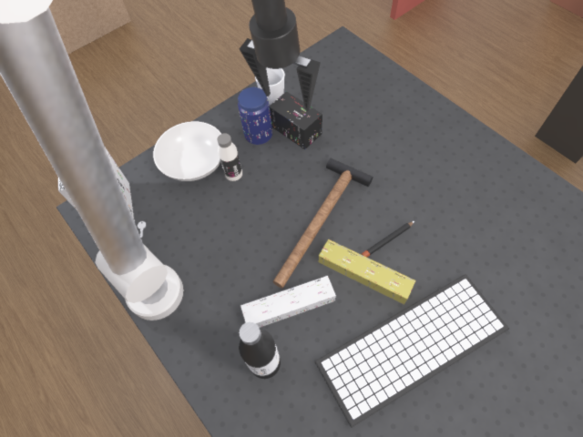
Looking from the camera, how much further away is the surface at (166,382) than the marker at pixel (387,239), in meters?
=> Compared with the marker at pixel (387,239), the surface at (166,382) is farther from the lens by 0.69 m.
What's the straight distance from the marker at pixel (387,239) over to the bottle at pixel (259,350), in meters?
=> The segment joining the marker at pixel (387,239) and the bottle at pixel (259,350) has a length of 0.40 m.
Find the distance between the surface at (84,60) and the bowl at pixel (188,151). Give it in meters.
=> The 3D distance between the surface at (84,60) and the bowl at pixel (188,151) comes to 1.84 m.
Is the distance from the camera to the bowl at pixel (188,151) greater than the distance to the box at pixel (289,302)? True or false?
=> True
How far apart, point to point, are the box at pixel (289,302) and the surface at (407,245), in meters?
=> As the crow flies, the box at pixel (289,302) to the surface at (407,245) is 0.29 m.
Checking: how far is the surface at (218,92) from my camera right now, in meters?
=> Along the camera's viewing axis, the surface at (218,92) is 2.34 m out.
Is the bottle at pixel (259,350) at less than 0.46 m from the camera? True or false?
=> False
